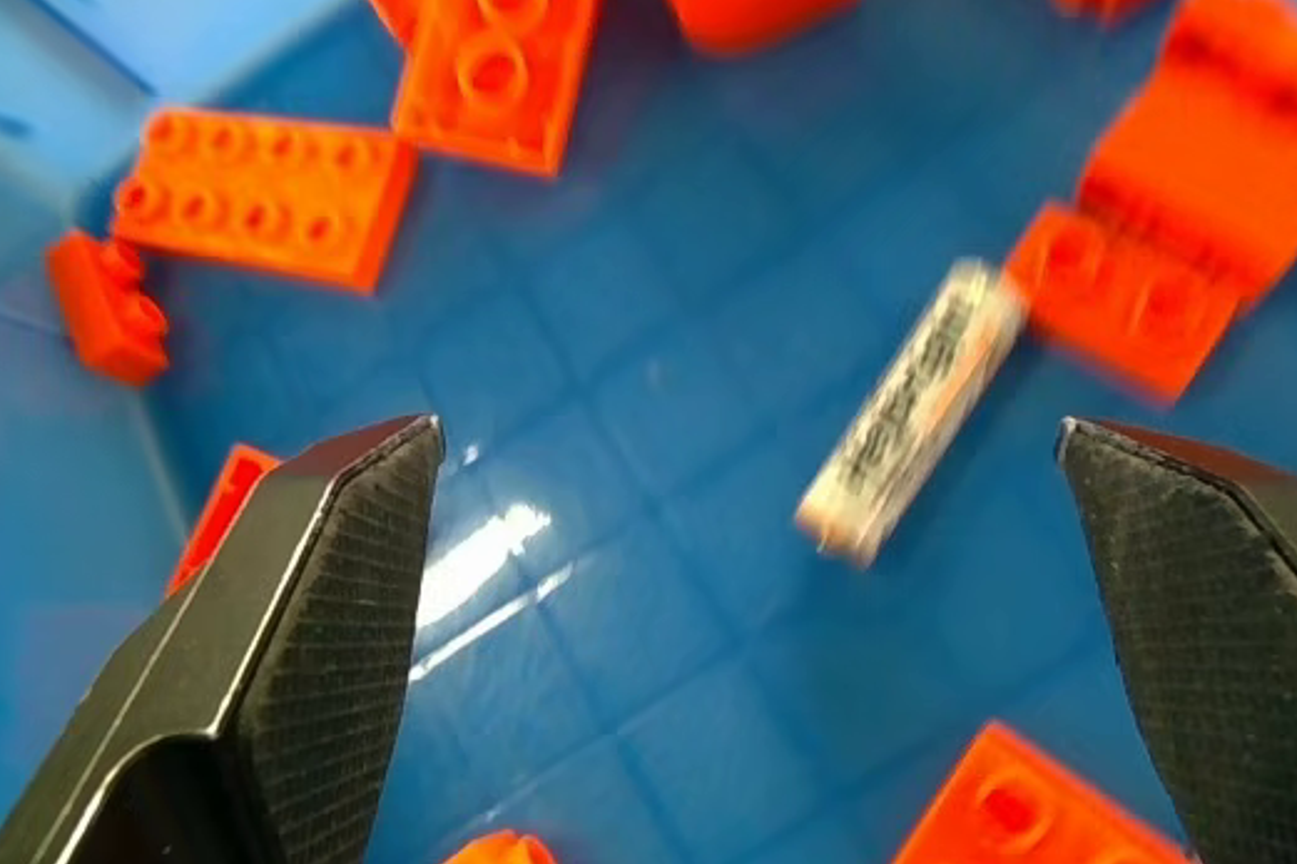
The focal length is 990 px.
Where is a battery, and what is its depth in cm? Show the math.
Location: (870, 481)
Opposite edges: (824, 550), (1001, 277)
Span in the image = √((1001 − 824)² + (550 − 277)²) = 325 px
True span ≈ 5.1 cm
Distance from the camera = focal length × true span / span in the image = 990 × 5.1 / 325 = 15.5 cm
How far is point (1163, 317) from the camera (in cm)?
14.7
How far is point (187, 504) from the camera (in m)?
0.191
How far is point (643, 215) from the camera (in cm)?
18.4
